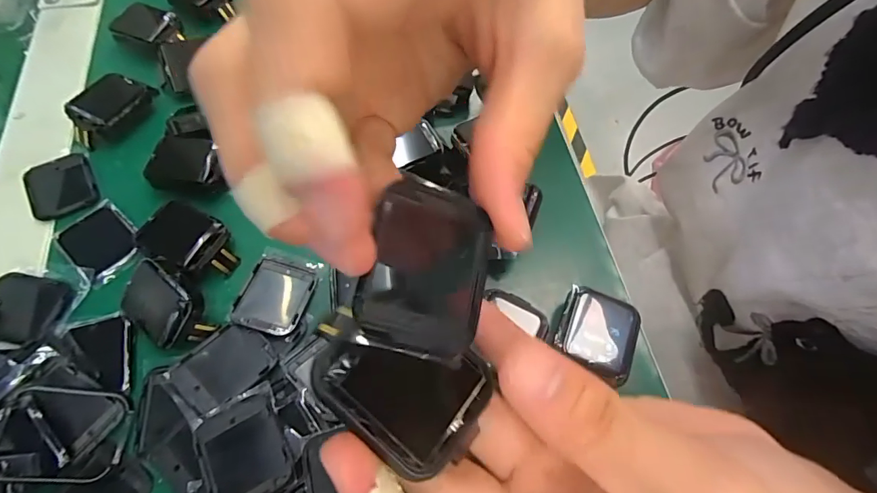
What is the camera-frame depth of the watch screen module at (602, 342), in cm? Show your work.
Edges: (559, 320), (635, 350)
Physical size parallel to the image plane ≈ 3.9 cm
Size in the image = √((635 − 559)² + (350 − 320)²) = 82 px
Focal length ≈ 440 px
Depth = focal length × physical size ÷ size in the image = 440 × 3.9 ÷ 82 = 20.9 cm
